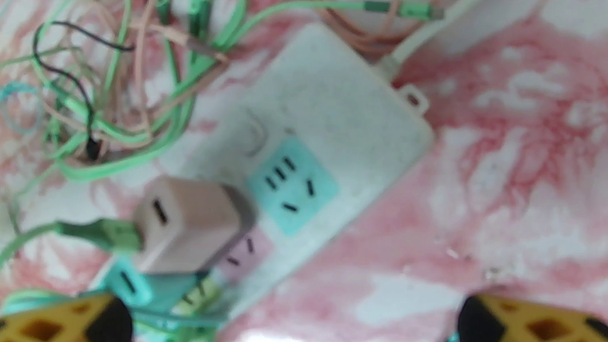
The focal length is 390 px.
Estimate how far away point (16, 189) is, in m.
0.338
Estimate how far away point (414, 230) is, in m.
0.175
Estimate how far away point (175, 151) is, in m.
0.236
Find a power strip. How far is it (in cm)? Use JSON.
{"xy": [321, 136], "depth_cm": 16.5}
